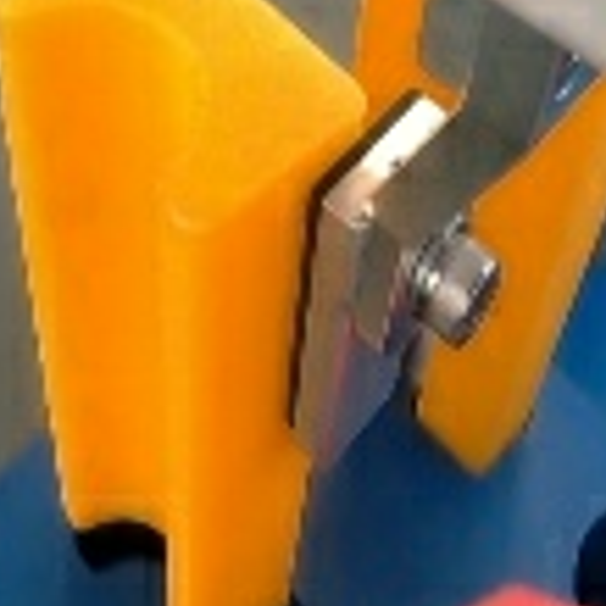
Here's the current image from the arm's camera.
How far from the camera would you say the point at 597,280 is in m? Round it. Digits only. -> 0.25
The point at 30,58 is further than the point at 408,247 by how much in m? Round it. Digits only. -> 0.02
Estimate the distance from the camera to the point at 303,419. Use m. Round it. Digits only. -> 0.13
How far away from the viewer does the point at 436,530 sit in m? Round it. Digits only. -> 0.20
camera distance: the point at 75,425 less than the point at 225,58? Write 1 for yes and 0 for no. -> 0
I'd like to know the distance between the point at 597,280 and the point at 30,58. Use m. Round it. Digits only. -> 0.17
